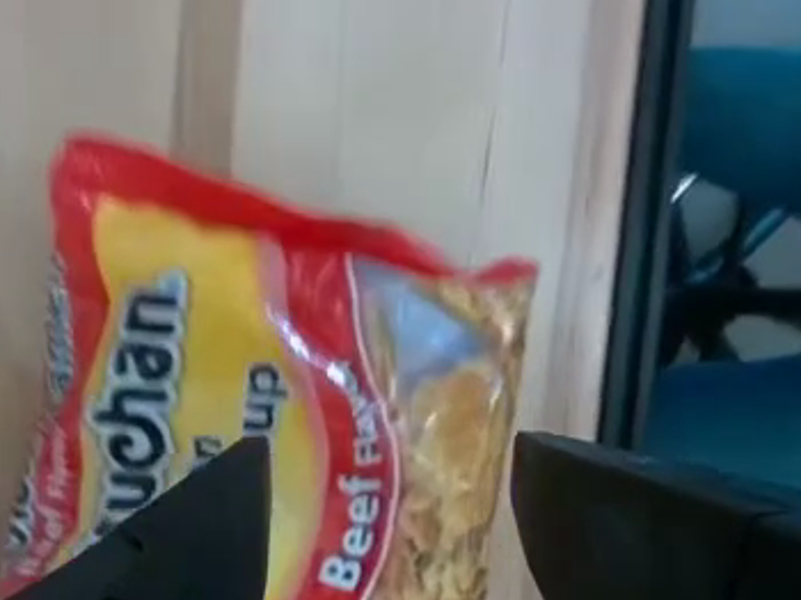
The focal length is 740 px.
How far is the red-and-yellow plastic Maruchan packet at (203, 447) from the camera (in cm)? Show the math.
Real span ≈ 10.4 cm
Edges: (41, 421), (497, 494)
Apparent span = √((497 − 41)² + (494 − 421)²) = 462 px
Depth = focal length × real span / apparent span = 740 × 10.4 / 462 = 16.7 cm
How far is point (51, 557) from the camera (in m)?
0.148
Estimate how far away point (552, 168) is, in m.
0.227
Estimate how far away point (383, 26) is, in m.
0.198
